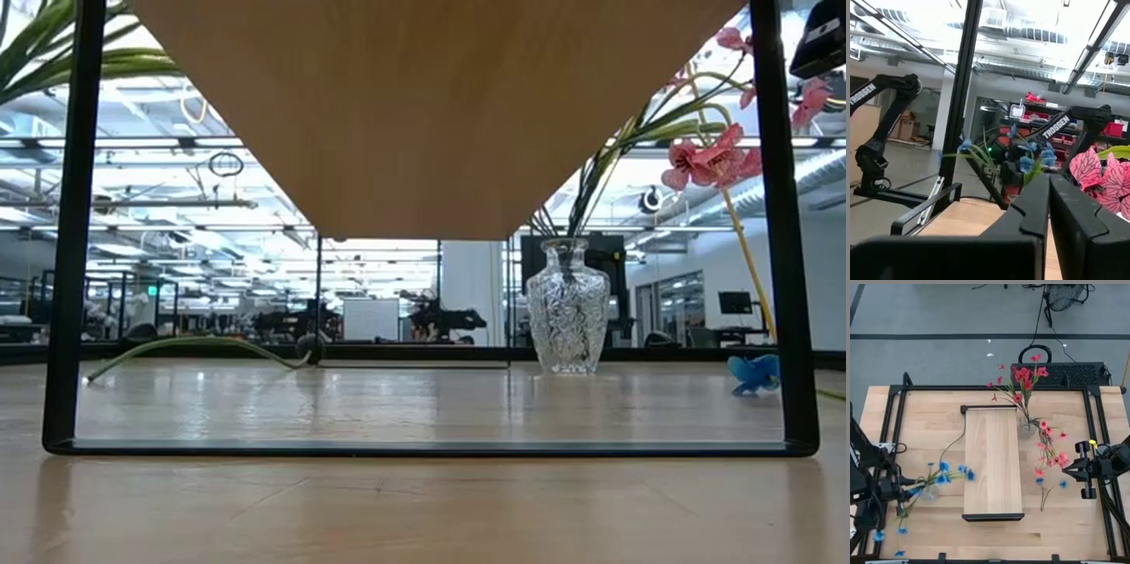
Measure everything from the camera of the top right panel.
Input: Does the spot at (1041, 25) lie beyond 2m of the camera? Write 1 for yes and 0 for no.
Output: 1
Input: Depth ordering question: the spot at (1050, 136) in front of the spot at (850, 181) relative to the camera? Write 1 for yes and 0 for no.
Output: 1
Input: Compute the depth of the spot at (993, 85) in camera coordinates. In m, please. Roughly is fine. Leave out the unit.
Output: 5.2
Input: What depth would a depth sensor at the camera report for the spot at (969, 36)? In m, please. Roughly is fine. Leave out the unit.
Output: 0.8
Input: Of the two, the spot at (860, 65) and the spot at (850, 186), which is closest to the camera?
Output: spot at (850, 186)
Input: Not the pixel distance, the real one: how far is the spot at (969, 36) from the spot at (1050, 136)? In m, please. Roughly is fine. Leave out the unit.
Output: 0.4
